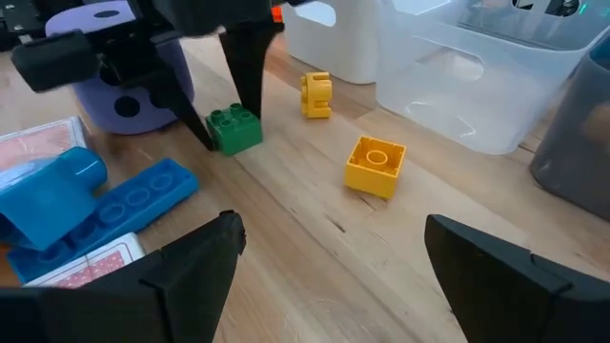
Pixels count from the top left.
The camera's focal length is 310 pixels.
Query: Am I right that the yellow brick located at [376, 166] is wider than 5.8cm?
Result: nope
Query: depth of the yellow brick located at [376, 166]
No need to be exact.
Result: around 19cm
